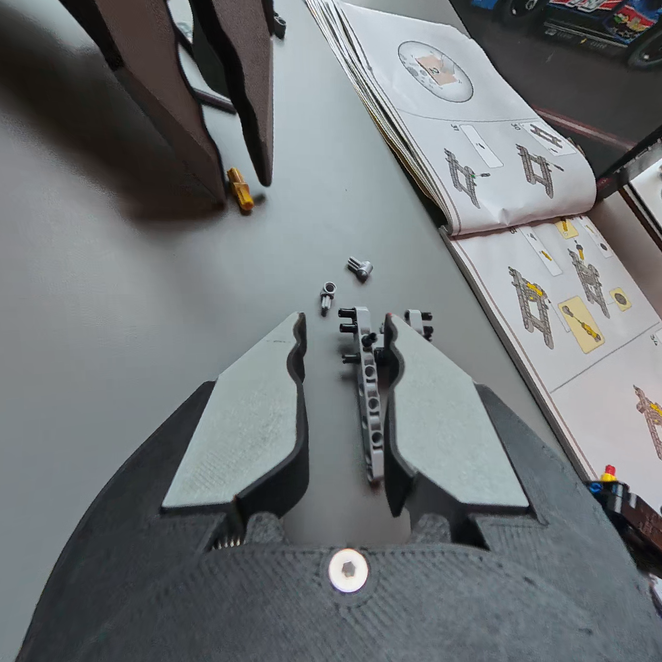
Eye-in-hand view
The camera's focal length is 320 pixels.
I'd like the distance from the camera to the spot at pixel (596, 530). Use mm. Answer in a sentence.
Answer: The spot at pixel (596, 530) lies at roughly 55 mm from the camera.
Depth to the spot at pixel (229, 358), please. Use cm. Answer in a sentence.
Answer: Along the camera's viewing axis, the spot at pixel (229, 358) is 15.7 cm out.
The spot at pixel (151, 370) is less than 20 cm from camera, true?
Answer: Yes.
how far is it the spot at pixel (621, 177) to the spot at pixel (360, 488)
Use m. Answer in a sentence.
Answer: The straight-line distance between the spot at pixel (621, 177) and the spot at pixel (360, 488) is 0.387 m.
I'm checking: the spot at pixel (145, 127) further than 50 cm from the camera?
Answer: No.
